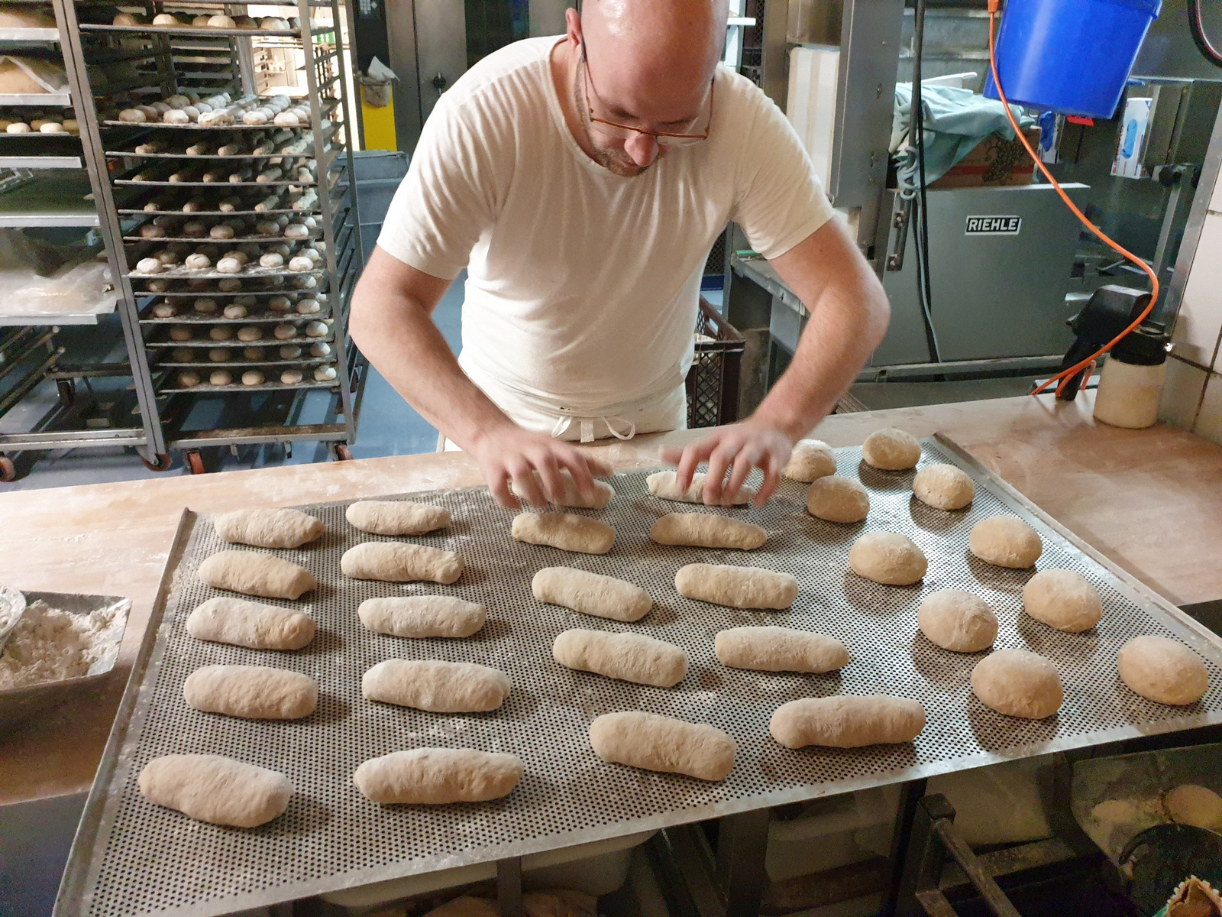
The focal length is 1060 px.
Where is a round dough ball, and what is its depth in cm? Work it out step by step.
Location: (1162, 670)
Endpoints: (1117, 653), (1207, 688)
Apparent size = sqrt((1207 - 1117)**2 + (688 - 653)**2) = 97 px
True size ~ 9.1 cm
Distance from the camera = focal length * true size / apparent size = 1060 * 9.1 / 97 = 99.4 cm
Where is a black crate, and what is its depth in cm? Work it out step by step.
Location: (714, 371)
Endpoints: (708, 301), (712, 426)
Apparent size = sqrt((712 - 708)**2 + (426 - 301)**2) = 125 px
True size ~ 22.9 cm
Distance from the camera = focal length * true size / apparent size = 1060 * 22.9 / 125 = 194.2 cm
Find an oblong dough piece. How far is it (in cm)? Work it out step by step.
Location: (438, 776)
Endpoints: (352, 780), (525, 770)
Apparent size = sqrt((525 - 352)**2 + (780 - 770)**2) = 173 px
True size ~ 14.8 cm
Distance from the camera = focal length * true size / apparent size = 1060 * 14.8 / 173 = 90.7 cm
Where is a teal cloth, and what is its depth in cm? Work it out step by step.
Location: (948, 127)
Endpoints: (895, 154), (1016, 105)
Apparent size = sqrt((1016 - 895)**2 + (154 - 105)**2) = 131 px
True size ~ 24.3 cm
Distance from the camera = focal length * true size / apparent size = 1060 * 24.3 / 131 = 196.6 cm
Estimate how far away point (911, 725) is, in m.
0.959
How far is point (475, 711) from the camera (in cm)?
99.5
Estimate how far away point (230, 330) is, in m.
2.550
